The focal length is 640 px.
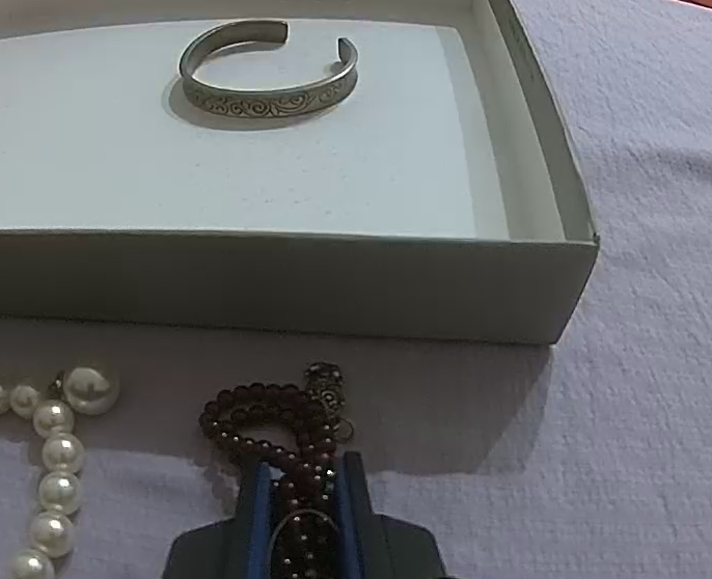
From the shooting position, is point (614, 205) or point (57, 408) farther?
point (614, 205)

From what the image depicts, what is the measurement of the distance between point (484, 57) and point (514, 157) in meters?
0.068

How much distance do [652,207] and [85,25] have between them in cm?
26.0

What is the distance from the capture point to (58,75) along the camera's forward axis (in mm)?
239

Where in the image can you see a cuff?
(270,74)

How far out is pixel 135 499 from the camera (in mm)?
122

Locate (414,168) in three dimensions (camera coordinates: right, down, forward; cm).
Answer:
(1.8, -3.7, 19.5)

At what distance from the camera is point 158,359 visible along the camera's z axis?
0.146 m

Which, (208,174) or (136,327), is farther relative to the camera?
(208,174)

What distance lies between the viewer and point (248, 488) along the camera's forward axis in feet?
0.347

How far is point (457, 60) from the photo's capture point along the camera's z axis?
0.804 ft

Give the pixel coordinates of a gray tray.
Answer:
[118, 280]

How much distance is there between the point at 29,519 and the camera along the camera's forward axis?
0.116 meters

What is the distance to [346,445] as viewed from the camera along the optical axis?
5.22 inches

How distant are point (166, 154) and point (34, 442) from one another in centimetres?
10.6

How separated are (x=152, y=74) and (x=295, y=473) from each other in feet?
0.597

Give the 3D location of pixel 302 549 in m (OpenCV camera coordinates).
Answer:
(-0.009, 0.047, 0.110)

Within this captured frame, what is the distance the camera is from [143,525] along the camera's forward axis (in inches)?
4.63

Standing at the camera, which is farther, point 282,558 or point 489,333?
point 489,333
